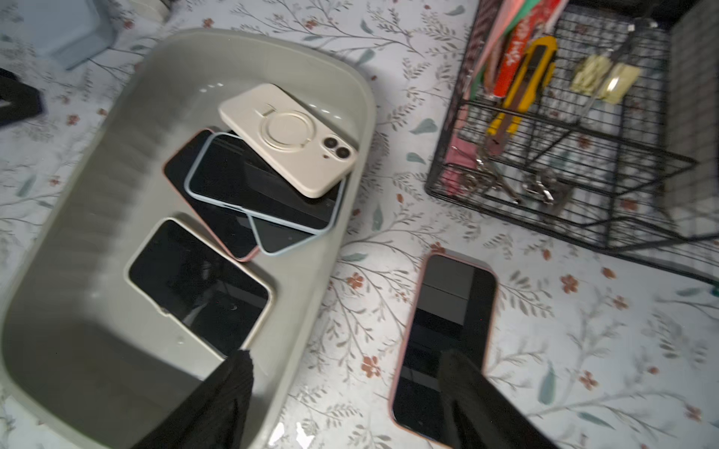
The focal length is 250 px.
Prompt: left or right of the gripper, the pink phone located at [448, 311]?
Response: Right.

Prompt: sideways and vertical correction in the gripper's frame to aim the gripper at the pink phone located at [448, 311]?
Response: Right 9.4 centimetres and down 9.4 centimetres.

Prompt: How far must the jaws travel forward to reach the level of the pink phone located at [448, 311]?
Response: 11.8 centimetres.

